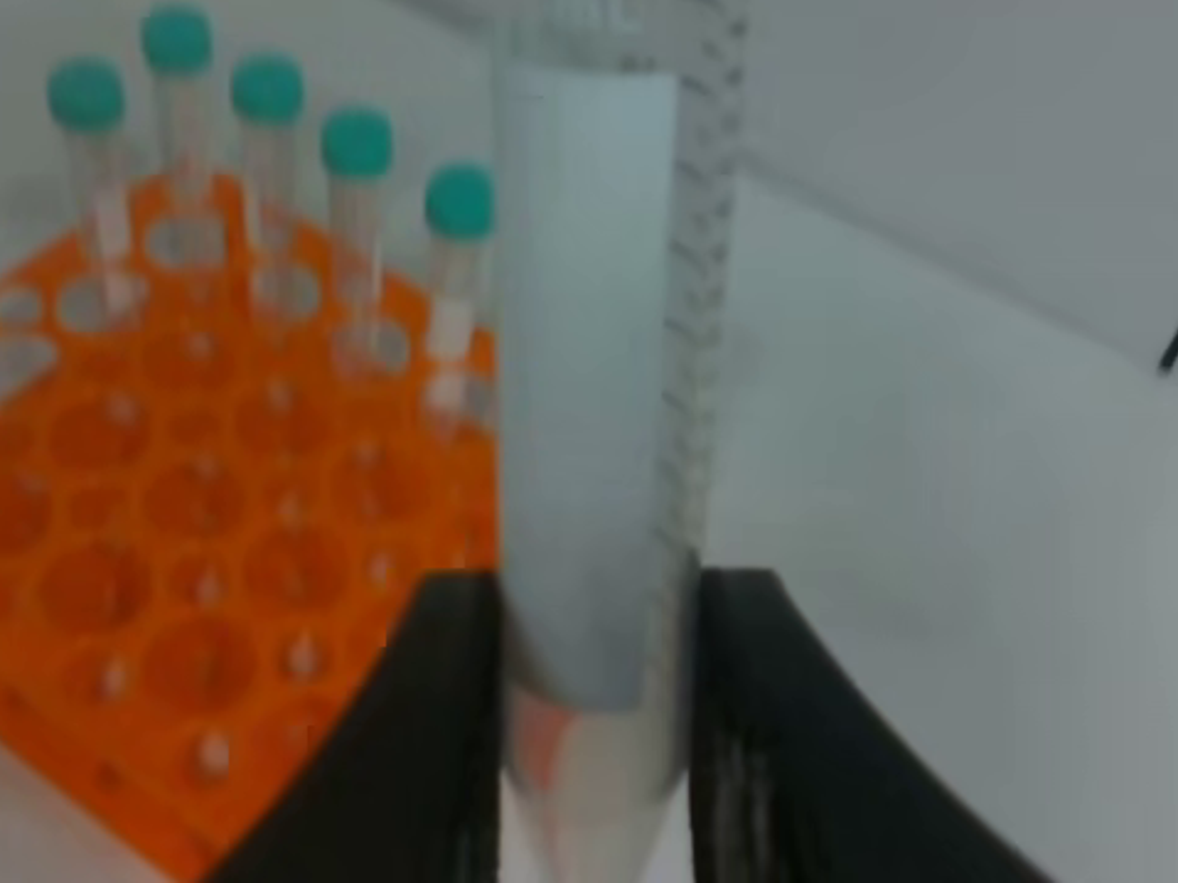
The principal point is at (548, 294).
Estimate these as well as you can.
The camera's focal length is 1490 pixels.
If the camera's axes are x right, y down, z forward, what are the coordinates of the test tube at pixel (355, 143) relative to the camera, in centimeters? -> -5.5, -4.3, 42.8
